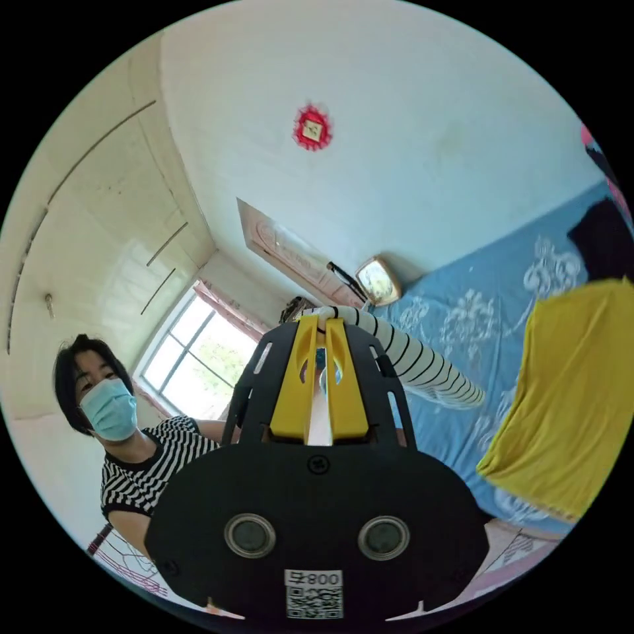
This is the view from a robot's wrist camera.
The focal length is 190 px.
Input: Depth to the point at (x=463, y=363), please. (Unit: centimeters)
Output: About 59.8cm
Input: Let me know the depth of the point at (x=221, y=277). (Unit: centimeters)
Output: About 399.9cm
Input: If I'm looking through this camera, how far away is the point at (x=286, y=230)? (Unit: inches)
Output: About 83.9in
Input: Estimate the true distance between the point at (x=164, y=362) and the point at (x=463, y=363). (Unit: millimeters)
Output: About 5605mm
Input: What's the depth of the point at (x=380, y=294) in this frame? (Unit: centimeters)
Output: About 172.7cm
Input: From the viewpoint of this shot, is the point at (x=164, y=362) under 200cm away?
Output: No
